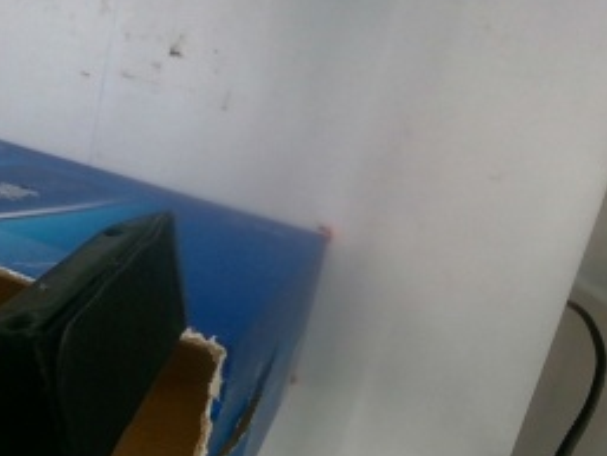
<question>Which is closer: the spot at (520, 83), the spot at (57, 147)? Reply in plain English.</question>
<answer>It's the spot at (520, 83).</answer>
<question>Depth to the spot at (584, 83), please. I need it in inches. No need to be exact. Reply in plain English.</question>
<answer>Depth: 10 in.</answer>
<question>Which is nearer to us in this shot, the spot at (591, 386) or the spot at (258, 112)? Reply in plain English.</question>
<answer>Pretty sure it's the spot at (258, 112).</answer>
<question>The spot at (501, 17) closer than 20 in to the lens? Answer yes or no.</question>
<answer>yes</answer>
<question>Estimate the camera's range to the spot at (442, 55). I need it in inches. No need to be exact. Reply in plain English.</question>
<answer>Estimated at 11 in.</answer>
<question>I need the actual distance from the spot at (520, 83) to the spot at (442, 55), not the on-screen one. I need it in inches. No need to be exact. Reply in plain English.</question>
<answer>Roughly 2 in in a straight line.</answer>
